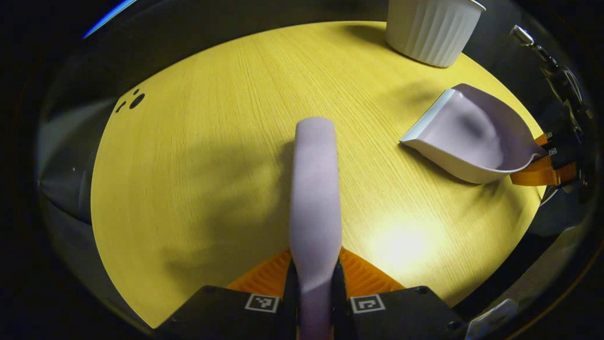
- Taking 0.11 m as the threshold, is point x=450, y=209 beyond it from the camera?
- yes
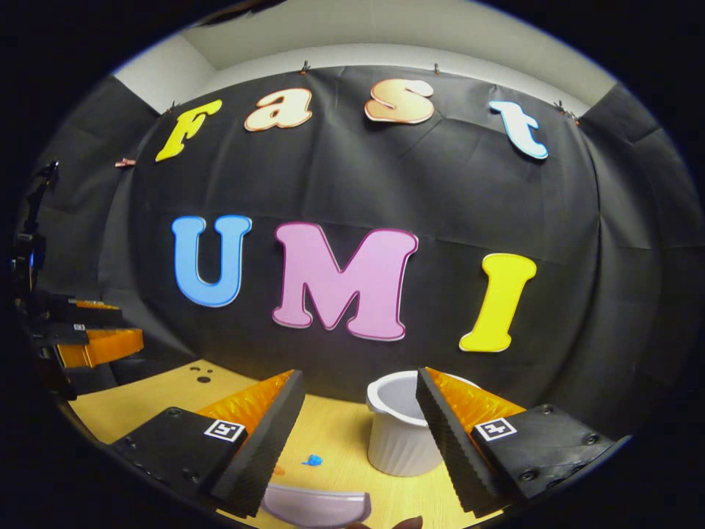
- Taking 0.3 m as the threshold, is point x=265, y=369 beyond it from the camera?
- yes
